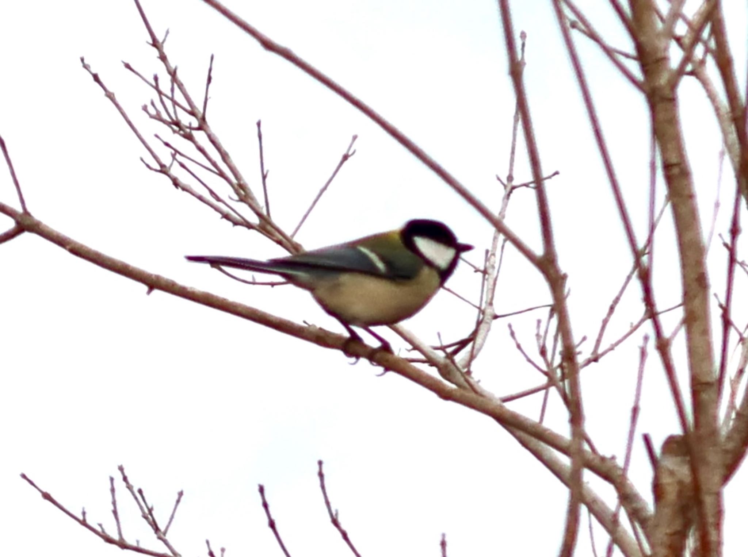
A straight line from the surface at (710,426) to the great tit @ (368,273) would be 36 cm long.
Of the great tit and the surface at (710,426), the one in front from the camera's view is the surface at (710,426).
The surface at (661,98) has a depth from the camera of 38 cm.
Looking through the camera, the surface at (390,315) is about 72 cm away.
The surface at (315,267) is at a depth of 70 cm.
